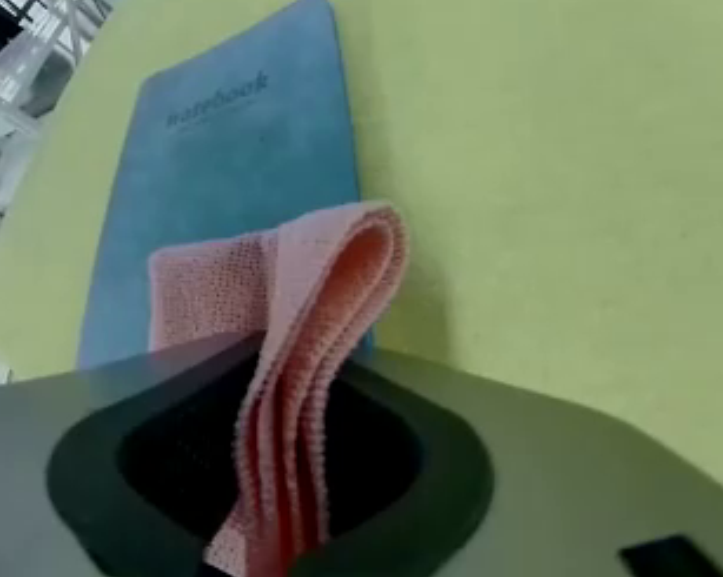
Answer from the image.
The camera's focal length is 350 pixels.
1. Tell me the distance from the viewpoint to pixel (521, 123). Measure in centimetres.
11.4
2. Is the distance from the camera to pixel (493, 307) smaller than the distance from the camera to pixel (31, 352)? (Y/N)
Y
3. Looking at this photo, what's the depth of pixel (568, 163) in centimetres?
10.7
4. From the viewpoint of this shot, is pixel (201, 57) under 9 centimeters away? (Y/N)
N
5. Let me know the depth of pixel (545, 177). Measure in centimetres.
10.9
6. How far into the scene is pixel (552, 345), counting from the camera in centimetres?
10.3
